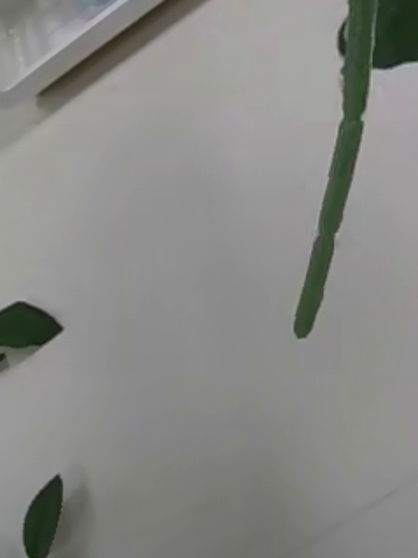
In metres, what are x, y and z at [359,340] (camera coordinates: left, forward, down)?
(-0.078, 0.359, 0.032)

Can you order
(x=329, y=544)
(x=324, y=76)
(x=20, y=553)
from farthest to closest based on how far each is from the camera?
(x=324, y=76) → (x=20, y=553) → (x=329, y=544)

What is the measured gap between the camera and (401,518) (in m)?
0.301

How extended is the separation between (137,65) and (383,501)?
463mm

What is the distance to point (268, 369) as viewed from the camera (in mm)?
378

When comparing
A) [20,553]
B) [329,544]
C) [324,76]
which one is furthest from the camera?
[324,76]

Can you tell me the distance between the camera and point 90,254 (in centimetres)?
51.5

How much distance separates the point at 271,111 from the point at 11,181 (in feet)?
0.878

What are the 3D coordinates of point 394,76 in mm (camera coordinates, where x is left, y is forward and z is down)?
(-123, 453, -135)

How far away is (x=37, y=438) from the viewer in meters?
0.438

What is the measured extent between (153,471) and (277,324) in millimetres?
106

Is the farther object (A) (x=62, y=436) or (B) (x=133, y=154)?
(B) (x=133, y=154)

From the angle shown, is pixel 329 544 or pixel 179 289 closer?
pixel 329 544

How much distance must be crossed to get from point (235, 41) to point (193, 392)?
32.1cm

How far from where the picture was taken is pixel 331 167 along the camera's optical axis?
43.0 centimetres

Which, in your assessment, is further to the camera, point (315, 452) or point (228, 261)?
point (228, 261)

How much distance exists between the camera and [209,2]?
0.630m

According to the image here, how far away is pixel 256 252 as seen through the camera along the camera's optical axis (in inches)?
16.93

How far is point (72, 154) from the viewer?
60.5 cm

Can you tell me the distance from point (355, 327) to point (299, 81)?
21.9 cm

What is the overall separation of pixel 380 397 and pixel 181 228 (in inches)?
7.84

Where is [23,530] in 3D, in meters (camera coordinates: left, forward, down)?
(0.103, 0.385, 0.140)

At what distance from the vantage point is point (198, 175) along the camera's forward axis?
1.640 ft
